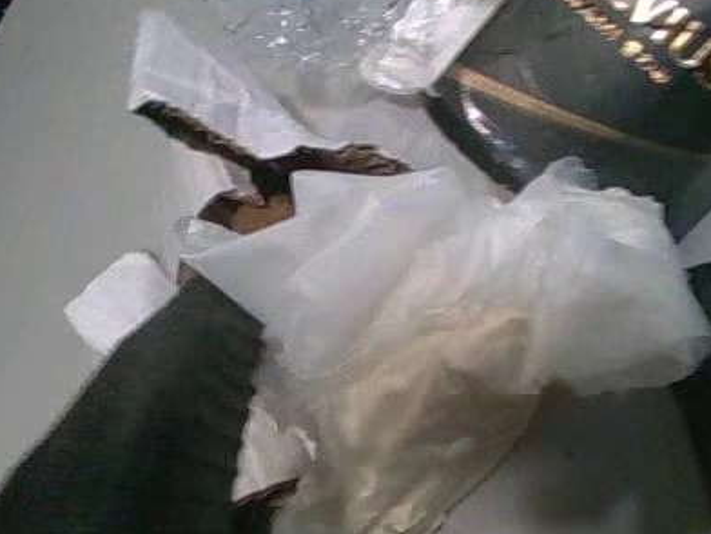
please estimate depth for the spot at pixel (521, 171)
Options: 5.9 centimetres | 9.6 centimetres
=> 9.6 centimetres
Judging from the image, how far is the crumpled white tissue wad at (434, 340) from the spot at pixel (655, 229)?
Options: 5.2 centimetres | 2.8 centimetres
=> 2.8 centimetres
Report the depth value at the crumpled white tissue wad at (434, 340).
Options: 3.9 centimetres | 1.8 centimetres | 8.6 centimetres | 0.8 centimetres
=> 8.6 centimetres
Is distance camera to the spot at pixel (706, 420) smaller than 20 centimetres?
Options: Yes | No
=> Yes
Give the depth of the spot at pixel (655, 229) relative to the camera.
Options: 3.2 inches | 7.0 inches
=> 3.2 inches
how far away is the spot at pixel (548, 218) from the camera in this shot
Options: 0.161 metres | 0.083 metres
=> 0.083 metres
